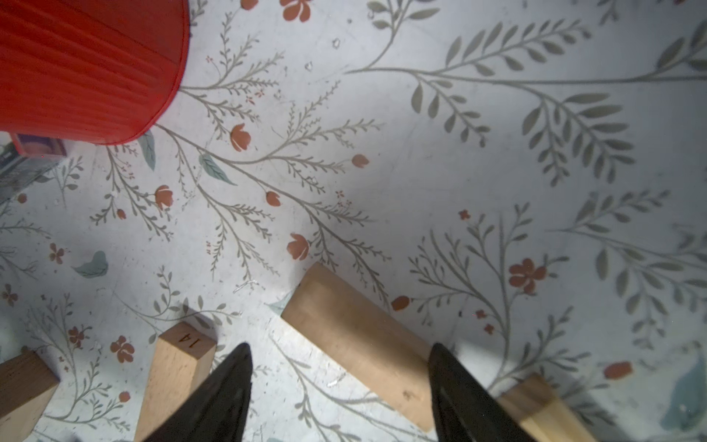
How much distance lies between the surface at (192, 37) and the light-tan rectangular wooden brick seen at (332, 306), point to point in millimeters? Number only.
134

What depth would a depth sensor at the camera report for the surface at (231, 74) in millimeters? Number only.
116

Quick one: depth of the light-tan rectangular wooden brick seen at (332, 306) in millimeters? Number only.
103

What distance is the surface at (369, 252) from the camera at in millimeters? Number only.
112

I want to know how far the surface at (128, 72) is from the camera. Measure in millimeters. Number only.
101

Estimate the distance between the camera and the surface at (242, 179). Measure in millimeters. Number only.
120

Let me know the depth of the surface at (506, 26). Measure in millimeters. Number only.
92

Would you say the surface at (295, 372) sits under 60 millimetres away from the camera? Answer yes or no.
No.

